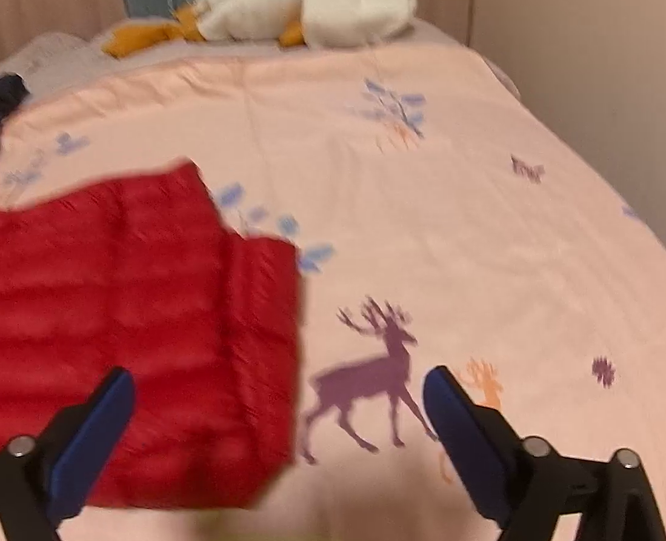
In camera coordinates, the surface at [542, 351] has a depth of 10.0 inches.
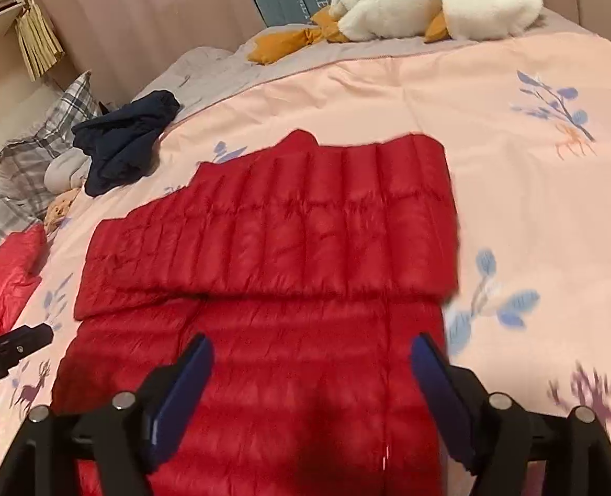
In camera coordinates, the surface at [276, 179] has a depth of 11.5 inches.
